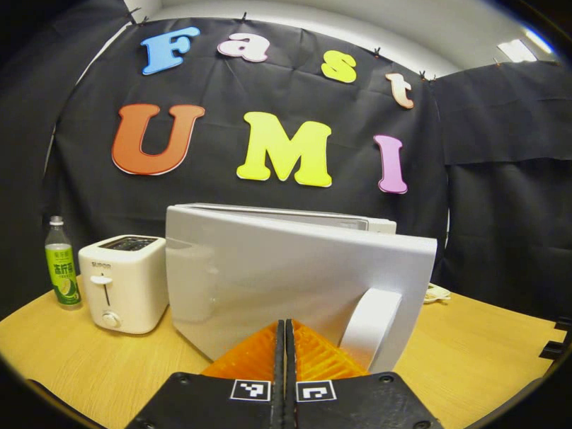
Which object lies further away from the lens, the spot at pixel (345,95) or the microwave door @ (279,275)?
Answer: spot at pixel (345,95)
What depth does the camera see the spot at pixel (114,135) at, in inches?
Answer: 22.4
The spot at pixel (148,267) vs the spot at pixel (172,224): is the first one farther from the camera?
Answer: yes
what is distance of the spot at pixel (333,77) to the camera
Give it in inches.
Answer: 33.4
